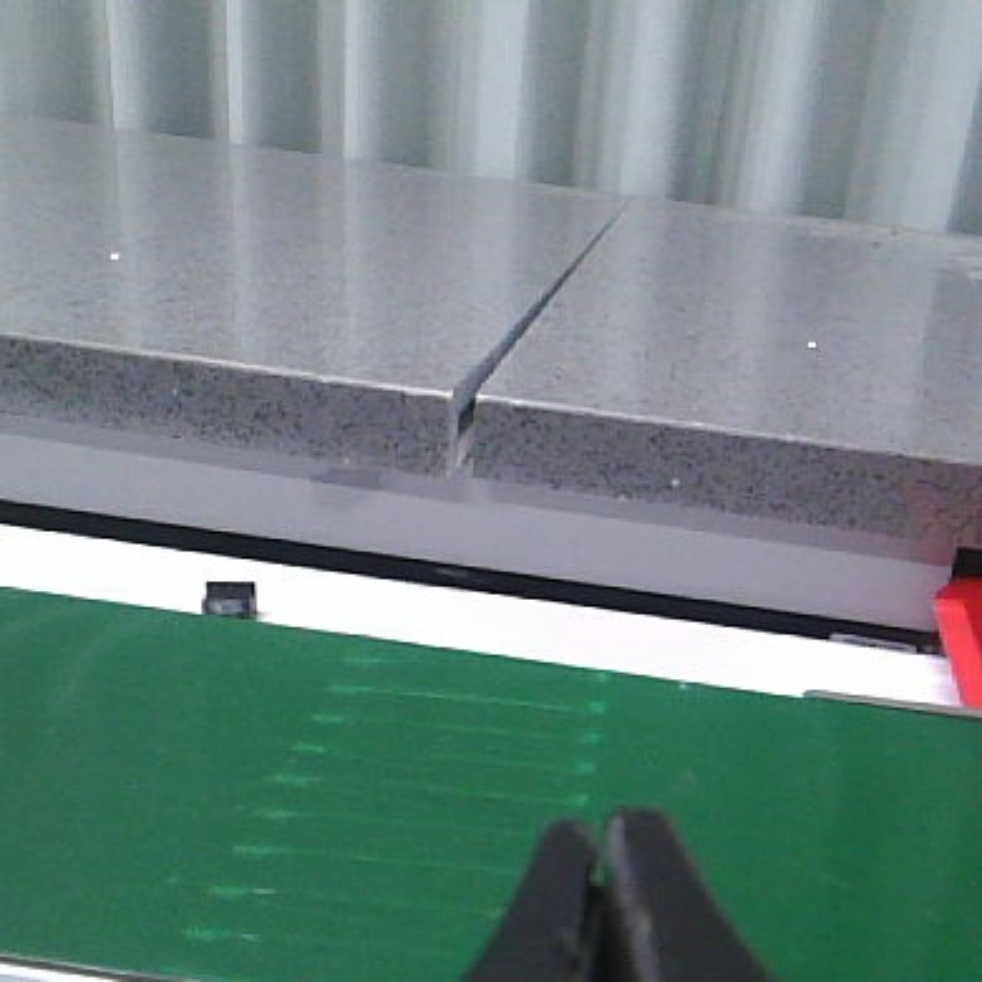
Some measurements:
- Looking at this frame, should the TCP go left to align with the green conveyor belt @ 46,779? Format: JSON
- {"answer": true}
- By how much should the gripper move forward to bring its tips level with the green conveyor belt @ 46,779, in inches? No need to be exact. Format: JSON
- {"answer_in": 7}
